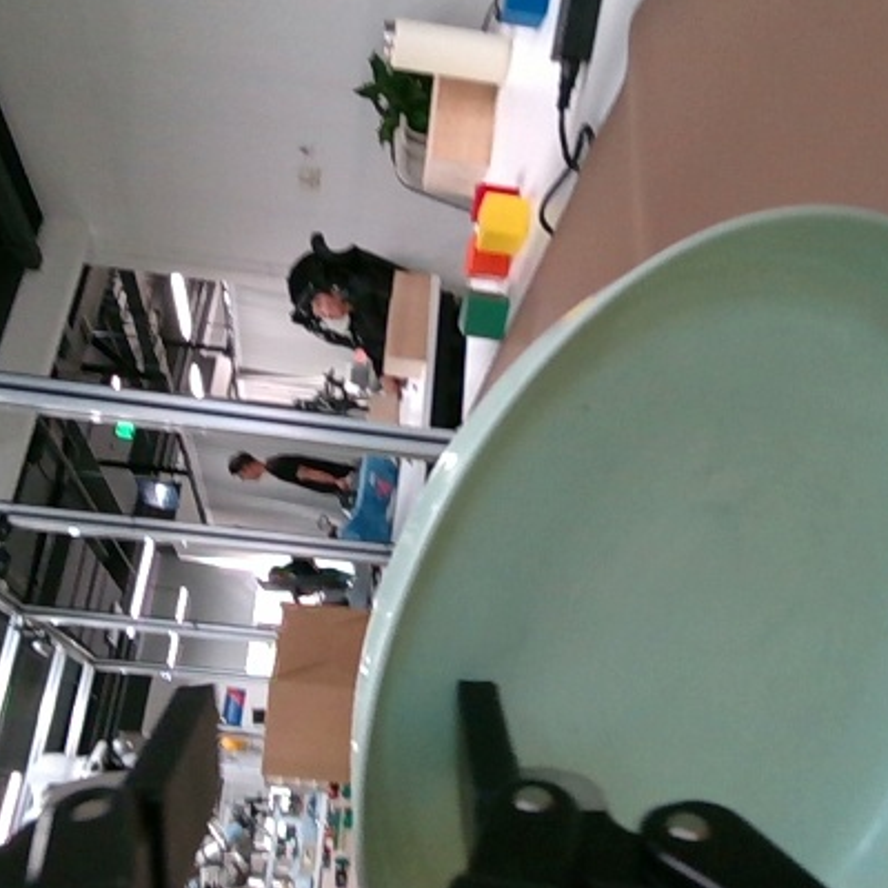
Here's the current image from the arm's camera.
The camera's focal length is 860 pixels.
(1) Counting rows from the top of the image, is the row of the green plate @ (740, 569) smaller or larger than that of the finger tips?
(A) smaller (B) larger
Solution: (A)
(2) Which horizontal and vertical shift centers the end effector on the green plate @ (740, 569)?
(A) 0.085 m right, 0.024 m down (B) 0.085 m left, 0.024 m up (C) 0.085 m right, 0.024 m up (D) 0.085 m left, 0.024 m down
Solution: (C)
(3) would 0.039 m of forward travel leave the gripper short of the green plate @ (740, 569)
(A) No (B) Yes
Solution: (A)
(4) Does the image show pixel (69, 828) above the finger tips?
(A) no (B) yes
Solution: (A)
